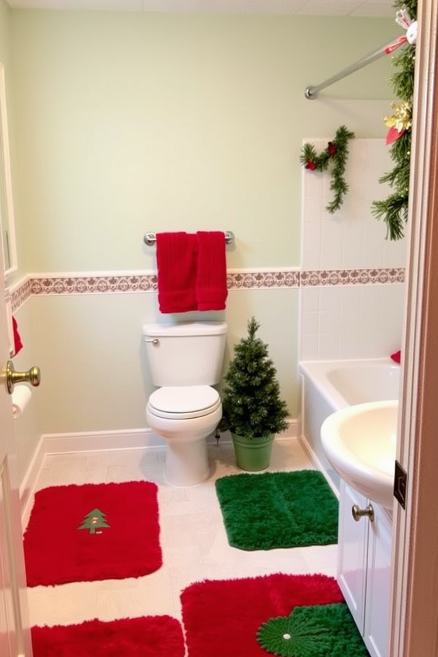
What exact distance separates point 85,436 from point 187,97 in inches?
74.2

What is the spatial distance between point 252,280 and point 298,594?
1669 mm

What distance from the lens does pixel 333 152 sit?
3.17 metres

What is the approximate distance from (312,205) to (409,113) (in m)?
1.96

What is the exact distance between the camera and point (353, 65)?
8.58 feet

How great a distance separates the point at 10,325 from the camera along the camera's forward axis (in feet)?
5.26

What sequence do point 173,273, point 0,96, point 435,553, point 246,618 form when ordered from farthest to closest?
1. point 173,273
2. point 0,96
3. point 246,618
4. point 435,553

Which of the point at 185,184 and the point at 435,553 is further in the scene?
the point at 185,184

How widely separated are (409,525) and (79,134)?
8.70 feet

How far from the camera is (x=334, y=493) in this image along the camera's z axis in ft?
9.48

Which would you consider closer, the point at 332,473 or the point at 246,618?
the point at 246,618

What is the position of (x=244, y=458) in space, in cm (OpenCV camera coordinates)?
(13, 67, 316)

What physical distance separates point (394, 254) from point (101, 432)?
190 centimetres

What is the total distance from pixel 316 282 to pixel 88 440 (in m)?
1.54

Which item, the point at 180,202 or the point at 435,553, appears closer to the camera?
the point at 435,553

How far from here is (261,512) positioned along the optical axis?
9.00ft

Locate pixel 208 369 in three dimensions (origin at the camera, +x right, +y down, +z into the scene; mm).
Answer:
(-55, 216, 3240)

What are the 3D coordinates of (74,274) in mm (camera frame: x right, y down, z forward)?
(-758, -283, 3207)

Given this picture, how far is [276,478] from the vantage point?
3.06 meters

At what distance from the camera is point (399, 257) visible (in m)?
3.38

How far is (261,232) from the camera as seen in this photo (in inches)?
129

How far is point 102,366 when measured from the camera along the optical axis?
3.33 metres

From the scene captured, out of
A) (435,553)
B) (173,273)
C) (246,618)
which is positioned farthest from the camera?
(173,273)
